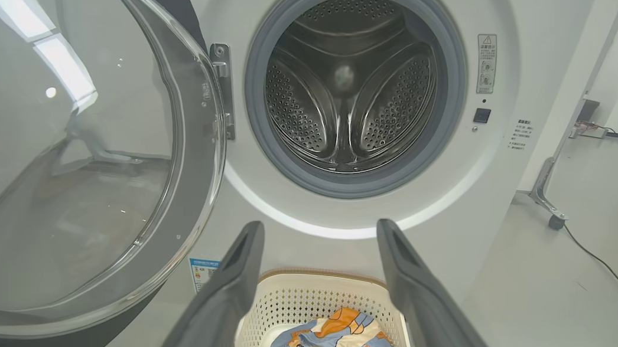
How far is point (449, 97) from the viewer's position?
435 mm

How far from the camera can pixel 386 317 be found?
1.734ft

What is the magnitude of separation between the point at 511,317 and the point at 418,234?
39.8 centimetres

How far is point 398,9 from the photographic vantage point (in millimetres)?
385

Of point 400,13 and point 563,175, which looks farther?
point 563,175

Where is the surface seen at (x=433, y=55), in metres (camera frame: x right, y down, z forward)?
(0.175, -0.165, 0.413)

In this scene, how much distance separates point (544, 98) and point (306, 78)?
34.6 cm

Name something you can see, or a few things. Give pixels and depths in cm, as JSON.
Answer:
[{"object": "basket", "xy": [290, 300], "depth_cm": 56.5}]

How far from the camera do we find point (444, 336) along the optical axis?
0.214 feet

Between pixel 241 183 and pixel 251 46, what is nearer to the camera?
pixel 251 46

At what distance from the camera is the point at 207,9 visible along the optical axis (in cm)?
39.4

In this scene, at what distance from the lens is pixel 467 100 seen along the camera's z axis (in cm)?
44.1

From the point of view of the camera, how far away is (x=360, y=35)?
0.42m

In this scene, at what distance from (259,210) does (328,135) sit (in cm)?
17.7

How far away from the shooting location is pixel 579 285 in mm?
756

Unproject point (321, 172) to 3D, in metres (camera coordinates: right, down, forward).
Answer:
(0.024, -0.001, 0.506)

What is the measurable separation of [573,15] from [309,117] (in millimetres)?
380
